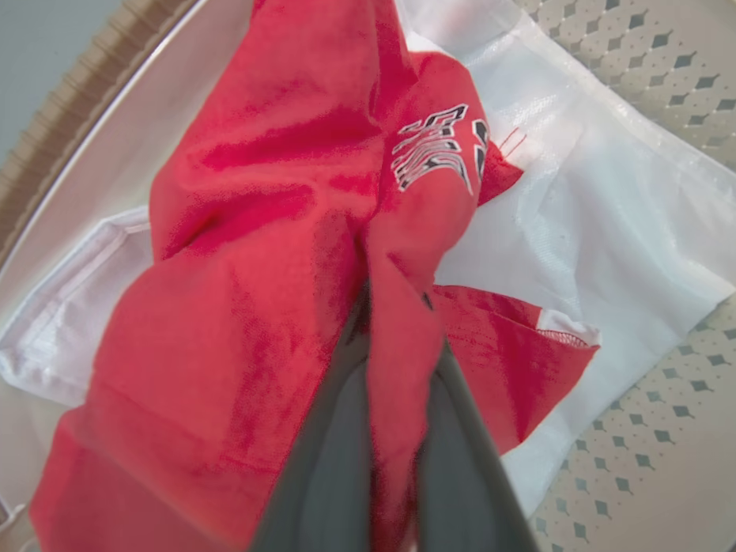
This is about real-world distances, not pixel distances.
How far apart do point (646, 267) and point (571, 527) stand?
0.124m

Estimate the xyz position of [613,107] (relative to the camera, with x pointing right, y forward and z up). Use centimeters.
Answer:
(12.2, 18.1, 8.4)

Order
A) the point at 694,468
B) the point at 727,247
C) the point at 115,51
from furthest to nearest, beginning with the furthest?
the point at 727,247 > the point at 694,468 > the point at 115,51

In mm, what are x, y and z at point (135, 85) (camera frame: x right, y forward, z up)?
(-73, 119, 60)

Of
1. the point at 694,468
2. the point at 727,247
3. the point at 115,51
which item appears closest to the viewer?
the point at 115,51

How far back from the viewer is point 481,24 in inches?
6.80

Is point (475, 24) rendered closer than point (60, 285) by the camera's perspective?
No

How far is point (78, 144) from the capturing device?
0.119 metres

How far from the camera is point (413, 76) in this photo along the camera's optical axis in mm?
143

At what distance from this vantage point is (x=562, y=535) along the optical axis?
0.158 metres

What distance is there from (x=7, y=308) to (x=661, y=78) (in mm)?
271

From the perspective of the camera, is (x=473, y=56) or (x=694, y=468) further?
(x=473, y=56)

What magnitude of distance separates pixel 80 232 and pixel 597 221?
0.731 feet

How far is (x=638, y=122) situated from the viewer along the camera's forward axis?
17.7cm

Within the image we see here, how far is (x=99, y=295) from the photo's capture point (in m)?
0.147

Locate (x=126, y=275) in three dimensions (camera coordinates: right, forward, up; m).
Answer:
(-0.095, 0.153, 0.000)

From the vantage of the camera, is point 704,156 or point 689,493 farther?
point 704,156

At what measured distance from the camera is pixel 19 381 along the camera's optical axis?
0.431 ft

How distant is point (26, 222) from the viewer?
0.396ft

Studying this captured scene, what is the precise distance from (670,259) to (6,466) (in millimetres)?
277

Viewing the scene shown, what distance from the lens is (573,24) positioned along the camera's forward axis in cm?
17.0

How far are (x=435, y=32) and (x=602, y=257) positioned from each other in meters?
0.136

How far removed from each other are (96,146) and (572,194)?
0.668 feet
